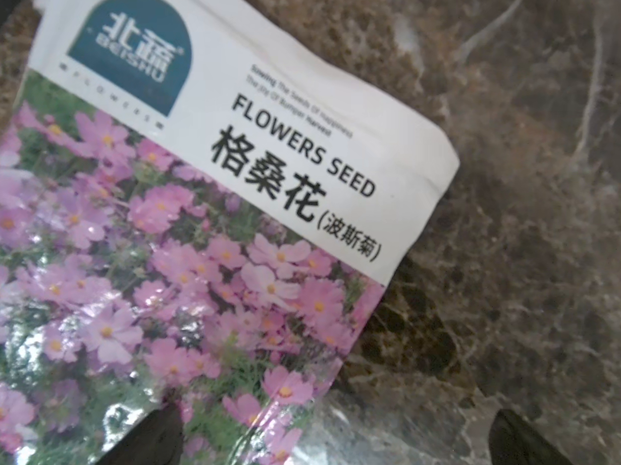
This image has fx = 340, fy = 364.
Operator: Is the pink shop-drawing seed packet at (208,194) to the gripper's left or to its right? Answer in JSON.
Robot: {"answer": "left"}
Operator: Vertically, in the tool's frame, how far is it from the tool tip's line to the pink shop-drawing seed packet (millimeters)? Answer in JSON. Positive means up.
Robot: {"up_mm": 57}
Operator: Along the gripper's pointing direction, how far is the fingertip plane from the pink shop-drawing seed packet (millimeters)? Answer in JSON.
Robot: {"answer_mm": 23}
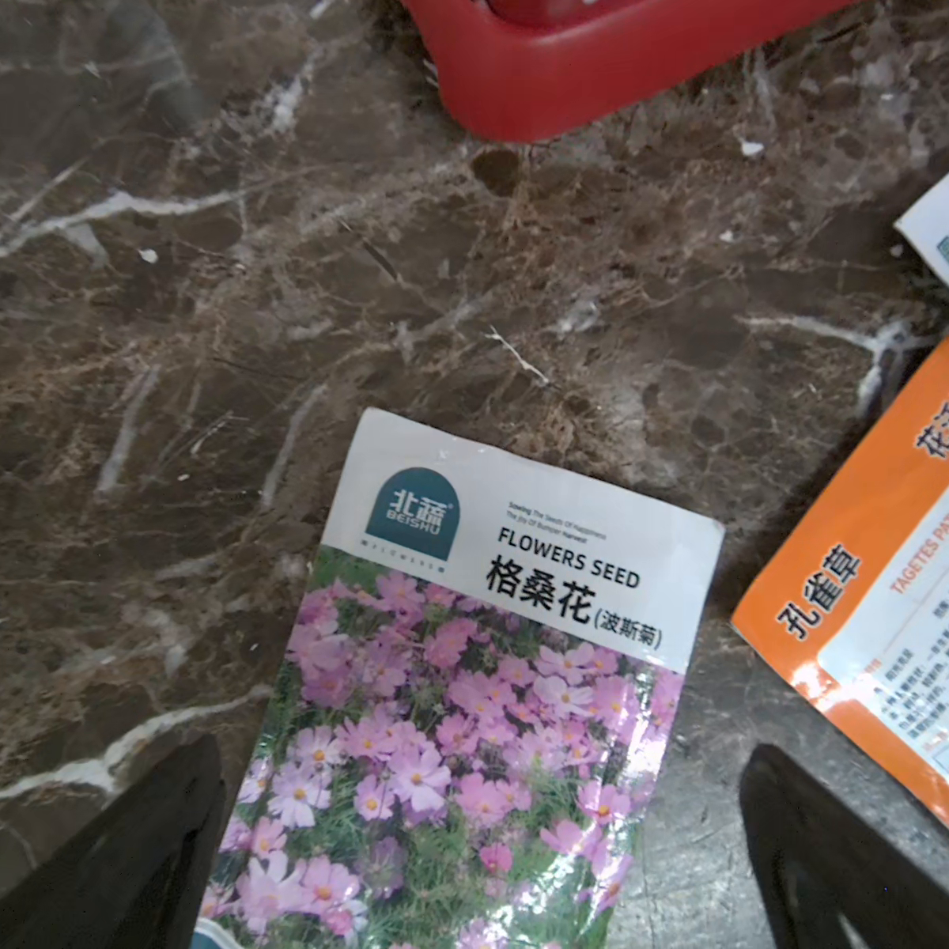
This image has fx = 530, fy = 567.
Operator: Vertically, in the tool's frame, how far is it from the tool tip's line to the pink shop-drawing seed packet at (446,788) (millimeters)? Answer in JSON. Positive means up.
Robot: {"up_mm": -56}
Operator: Along the gripper's pointing direction, how far is the fingertip plane from the pink shop-drawing seed packet (millimeters)? Answer in JSON.
Robot: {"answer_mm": 36}
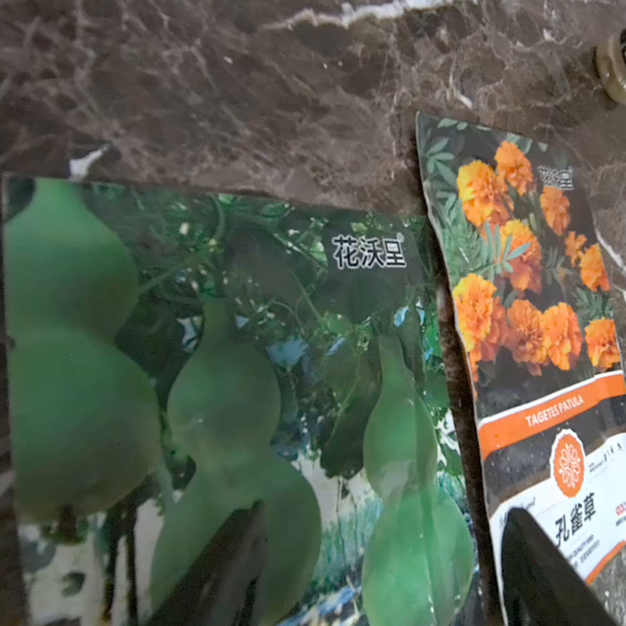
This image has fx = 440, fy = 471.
Operator: Vertically, in the tool's frame, how far is it from the tool tip's line to the gourd packet at (225,351) (millimeters)? Answer in JSON. Count up as positive.
Robot: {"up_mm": 29}
Operator: Along the gripper's pointing direction, how far is the fingertip plane from the gourd packet at (225,351) (millimeters)? Answer in JSON.
Robot: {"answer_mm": 23}
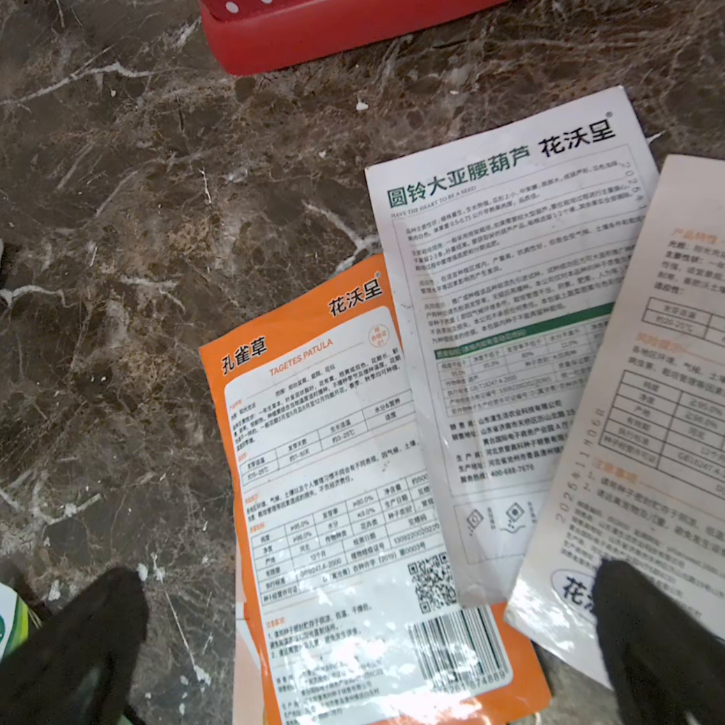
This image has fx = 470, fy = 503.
Operator: Vertically, in the tool's frame, how far is it from the tool tip's line to the orange-backed packet (millimeters)? Answer in JSON. Positive means up.
Robot: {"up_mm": -95}
Operator: Along the gripper's pointing direction, how far is the fingertip plane from the orange-backed packet (millimeters)? Answer in JSON.
Robot: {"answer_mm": 40}
